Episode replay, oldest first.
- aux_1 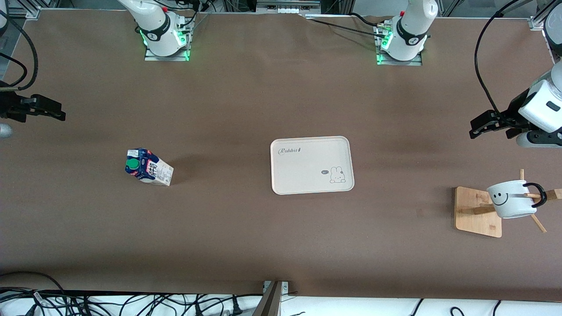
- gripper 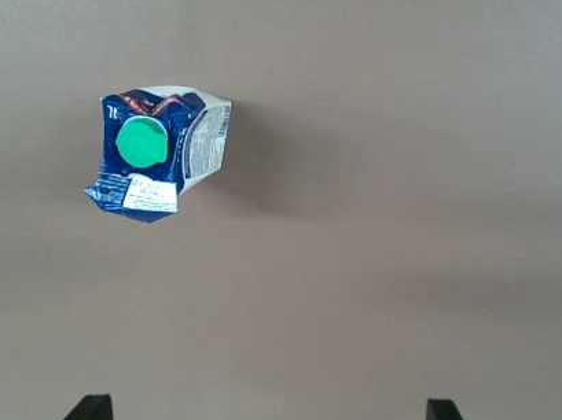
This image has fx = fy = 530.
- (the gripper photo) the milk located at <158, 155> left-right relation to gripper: left
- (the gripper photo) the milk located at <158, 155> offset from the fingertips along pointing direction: 197mm
